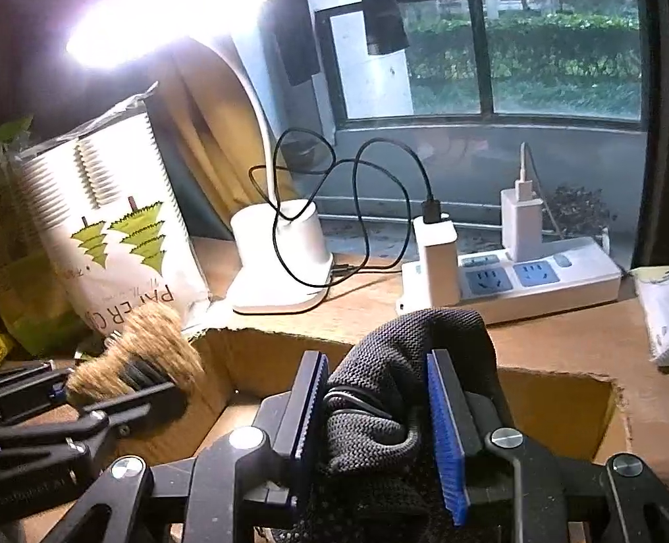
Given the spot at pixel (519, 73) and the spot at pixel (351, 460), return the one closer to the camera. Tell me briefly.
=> The spot at pixel (351, 460) is the nearer one.
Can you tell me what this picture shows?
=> Black gripper jaws hold a dark knit fabric item over an open cardboard box on a wooden surface, with a lit white lamp, a power strip with chargers, a bag of paper cups and a window behind.
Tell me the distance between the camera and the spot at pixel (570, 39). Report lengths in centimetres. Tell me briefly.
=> It's roughly 32.2 cm from the lens.
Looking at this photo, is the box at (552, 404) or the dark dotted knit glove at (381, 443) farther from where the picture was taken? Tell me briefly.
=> The box is further.
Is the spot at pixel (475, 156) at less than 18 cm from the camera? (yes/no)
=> No
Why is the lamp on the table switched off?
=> It's actually switched on.
